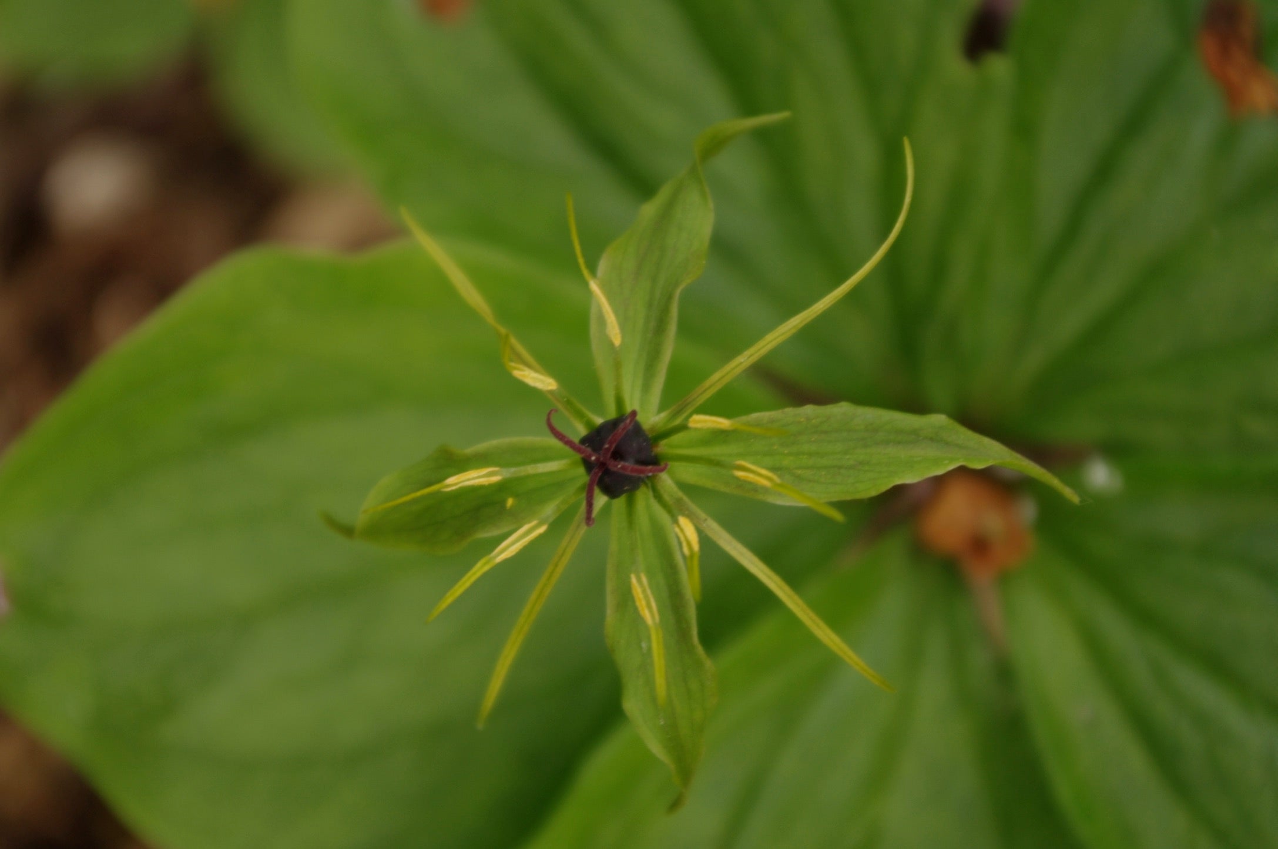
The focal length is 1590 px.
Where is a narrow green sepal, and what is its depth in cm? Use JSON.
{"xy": [838, 454], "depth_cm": 11.5}
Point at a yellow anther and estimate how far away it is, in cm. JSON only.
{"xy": [592, 281], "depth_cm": 11.7}
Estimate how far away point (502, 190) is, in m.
0.168
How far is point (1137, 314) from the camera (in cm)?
15.3
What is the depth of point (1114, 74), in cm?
14.8
